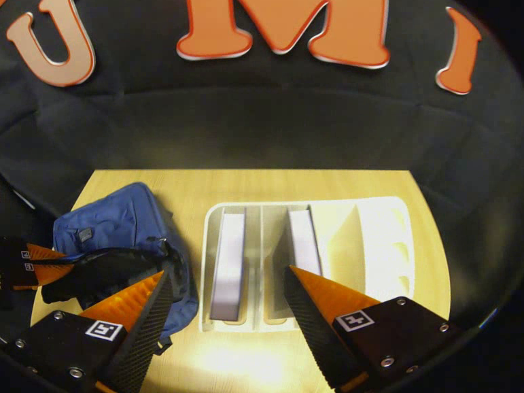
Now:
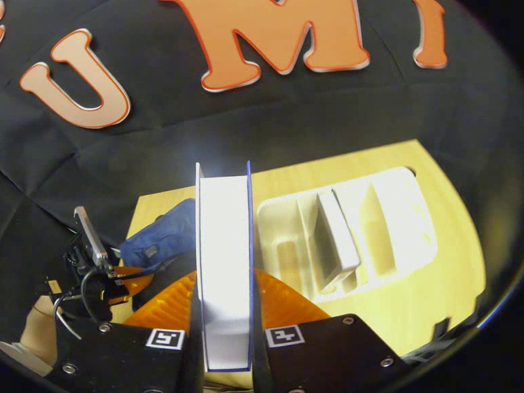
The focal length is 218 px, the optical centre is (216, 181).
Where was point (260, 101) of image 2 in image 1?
[244, 83]
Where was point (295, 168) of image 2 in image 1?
[268, 172]
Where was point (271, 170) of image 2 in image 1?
[241, 170]
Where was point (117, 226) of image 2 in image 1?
[66, 197]
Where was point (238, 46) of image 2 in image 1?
[231, 10]
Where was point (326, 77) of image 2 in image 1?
[330, 70]
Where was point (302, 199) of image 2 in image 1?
[267, 211]
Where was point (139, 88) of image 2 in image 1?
[109, 46]
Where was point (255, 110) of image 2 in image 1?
[235, 93]
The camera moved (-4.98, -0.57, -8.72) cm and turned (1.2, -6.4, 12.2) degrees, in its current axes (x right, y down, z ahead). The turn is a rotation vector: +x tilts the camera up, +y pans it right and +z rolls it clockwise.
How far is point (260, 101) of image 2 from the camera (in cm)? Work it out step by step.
Same point in image 1: (244, 83)
Lens distortion: too large to triangulate
Estimated depth ≈ 44.5 cm
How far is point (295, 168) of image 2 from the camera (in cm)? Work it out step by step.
Same point in image 1: (268, 172)
Lens distortion: small
Corrected for the turn = (268, 172) rotated by (-1.2, 6.4, -12.2) degrees = (292, 163)
Parallax in y = 163 − 168 = -5 px, too small to triangulate
Estimated depth ≈ 69.1 cm
